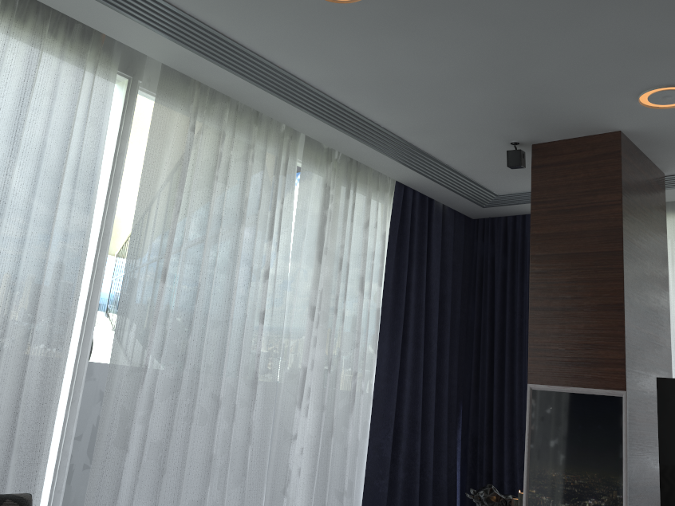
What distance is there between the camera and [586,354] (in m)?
3.66

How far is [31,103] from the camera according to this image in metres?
3.05

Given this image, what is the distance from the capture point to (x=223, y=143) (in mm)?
3758

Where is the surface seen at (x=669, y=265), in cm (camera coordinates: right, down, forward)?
(228, 8, 496)

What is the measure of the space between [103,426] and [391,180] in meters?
2.68

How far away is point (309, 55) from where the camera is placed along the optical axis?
10.6 ft

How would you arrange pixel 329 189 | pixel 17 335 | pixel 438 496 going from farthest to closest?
pixel 438 496, pixel 329 189, pixel 17 335

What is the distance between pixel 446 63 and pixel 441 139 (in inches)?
38.6

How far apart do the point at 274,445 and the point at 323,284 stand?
1.01 m

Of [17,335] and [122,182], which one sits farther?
[122,182]

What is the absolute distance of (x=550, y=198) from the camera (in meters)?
3.95

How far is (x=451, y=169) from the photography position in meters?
4.63

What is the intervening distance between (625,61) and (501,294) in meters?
2.77

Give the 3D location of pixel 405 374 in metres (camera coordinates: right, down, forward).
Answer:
(0.47, 0.84, 4.99)

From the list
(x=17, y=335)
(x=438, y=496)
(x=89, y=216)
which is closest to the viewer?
(x=17, y=335)

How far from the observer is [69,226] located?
3.11 metres

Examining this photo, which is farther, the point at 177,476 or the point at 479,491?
the point at 479,491

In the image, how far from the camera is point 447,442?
531cm

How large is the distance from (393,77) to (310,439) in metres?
2.18

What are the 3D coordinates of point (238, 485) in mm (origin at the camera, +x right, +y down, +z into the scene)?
(-516, 1208, 3778)

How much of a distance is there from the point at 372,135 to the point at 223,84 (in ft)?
3.23

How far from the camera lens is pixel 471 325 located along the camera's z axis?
5.69 metres

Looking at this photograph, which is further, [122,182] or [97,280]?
[122,182]
